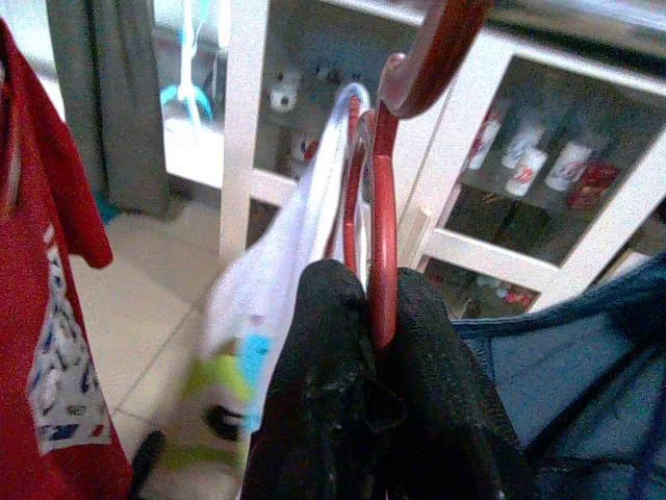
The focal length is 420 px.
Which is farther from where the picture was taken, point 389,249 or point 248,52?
point 248,52

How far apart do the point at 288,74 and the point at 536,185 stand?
0.494 m

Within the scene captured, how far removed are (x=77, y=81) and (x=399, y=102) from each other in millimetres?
1129

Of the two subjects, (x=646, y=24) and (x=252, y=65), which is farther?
(x=252, y=65)

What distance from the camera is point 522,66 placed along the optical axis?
59.9cm

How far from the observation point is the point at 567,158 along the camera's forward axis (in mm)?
749

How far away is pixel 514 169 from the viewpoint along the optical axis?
2.515 ft

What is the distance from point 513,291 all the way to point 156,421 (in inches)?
31.07

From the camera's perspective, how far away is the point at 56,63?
0.938 metres

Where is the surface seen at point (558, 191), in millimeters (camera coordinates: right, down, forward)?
(411, -100, 767)

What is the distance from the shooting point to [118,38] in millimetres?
879

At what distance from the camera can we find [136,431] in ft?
2.830

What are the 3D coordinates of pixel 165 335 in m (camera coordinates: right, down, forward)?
(-0.410, 0.221, 1.022)

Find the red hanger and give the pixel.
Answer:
(384,224)

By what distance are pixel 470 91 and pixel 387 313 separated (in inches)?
24.87

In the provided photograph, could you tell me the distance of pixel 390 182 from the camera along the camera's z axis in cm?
8.0

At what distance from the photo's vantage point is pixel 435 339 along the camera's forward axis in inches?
2.64

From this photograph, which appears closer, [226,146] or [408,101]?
[408,101]
